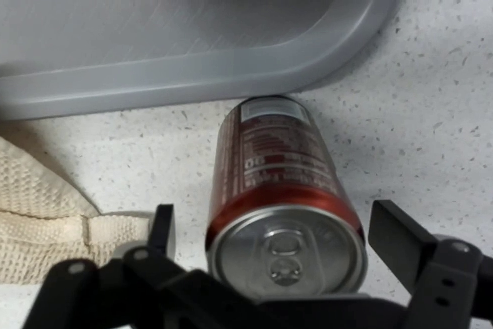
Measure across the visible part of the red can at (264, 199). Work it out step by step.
True size ~ 5.0 cm
Edge pixels: (210, 206), (344, 190)
Apparent size = sqrt((344 - 210)**2 + (206 - 190)**2) = 135 px
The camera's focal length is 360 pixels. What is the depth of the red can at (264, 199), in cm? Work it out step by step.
Distance = focal length * true size / apparent size = 360 * 5.0 / 135 = 13.3 cm
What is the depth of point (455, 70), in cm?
18.6
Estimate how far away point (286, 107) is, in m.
0.181
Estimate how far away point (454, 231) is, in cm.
23.7
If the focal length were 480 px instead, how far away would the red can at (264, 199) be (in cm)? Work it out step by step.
Distance = focal length * true size / apparent size = 480 * 5.0 / 135 = 17.8 cm
